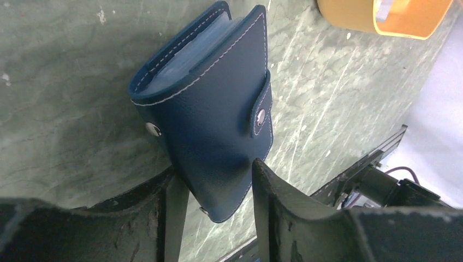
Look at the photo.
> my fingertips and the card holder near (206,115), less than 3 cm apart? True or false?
False.
